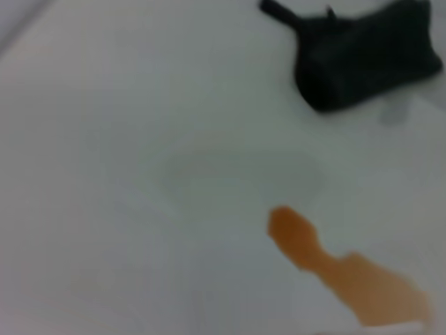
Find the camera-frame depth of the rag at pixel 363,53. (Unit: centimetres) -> 39.1
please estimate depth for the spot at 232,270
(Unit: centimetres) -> 30.7
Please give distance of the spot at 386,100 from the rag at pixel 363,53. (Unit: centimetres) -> 4.0
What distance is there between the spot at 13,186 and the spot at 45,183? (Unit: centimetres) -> 1.9
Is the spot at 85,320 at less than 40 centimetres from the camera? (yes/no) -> Yes.
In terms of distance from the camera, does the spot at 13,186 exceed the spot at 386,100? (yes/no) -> No.
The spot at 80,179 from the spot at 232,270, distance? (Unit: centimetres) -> 11.6
